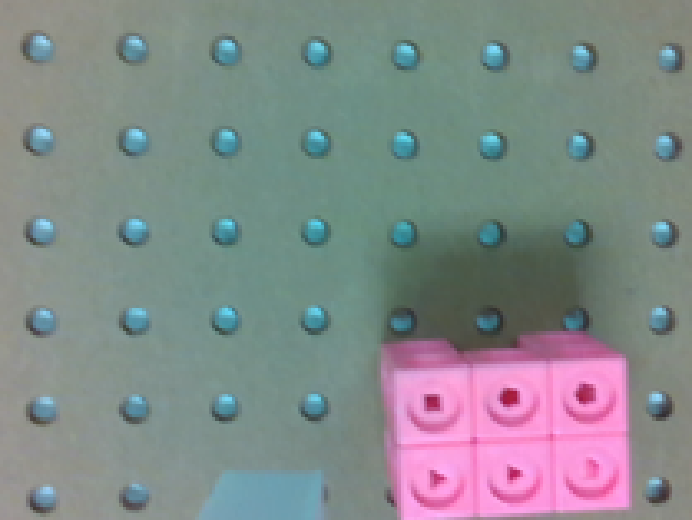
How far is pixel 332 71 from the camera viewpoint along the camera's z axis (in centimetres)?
28.4

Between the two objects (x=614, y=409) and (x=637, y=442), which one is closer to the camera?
(x=614, y=409)

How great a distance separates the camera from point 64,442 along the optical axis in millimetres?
291

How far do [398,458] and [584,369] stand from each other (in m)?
0.052

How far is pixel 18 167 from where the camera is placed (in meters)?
0.283

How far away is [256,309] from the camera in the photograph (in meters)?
0.290

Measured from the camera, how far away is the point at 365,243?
11.38 inches

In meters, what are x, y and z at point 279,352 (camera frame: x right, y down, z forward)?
(-0.019, 0.027, 0.291)

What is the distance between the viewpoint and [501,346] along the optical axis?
0.293m

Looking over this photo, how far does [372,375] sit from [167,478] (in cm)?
6.5

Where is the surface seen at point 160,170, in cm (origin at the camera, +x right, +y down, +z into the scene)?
(-5.2, -2.5, 28.5)

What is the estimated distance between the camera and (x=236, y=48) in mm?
285

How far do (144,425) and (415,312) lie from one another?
3.29 inches

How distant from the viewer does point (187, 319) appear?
0.289m

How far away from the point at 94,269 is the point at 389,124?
0.302 ft

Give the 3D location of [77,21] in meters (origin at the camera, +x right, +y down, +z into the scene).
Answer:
(-0.073, -0.065, 0.280)

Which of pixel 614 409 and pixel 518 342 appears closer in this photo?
pixel 614 409

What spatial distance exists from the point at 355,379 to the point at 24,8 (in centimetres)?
13.7

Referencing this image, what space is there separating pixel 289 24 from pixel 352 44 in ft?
0.060

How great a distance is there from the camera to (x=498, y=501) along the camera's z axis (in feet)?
0.841
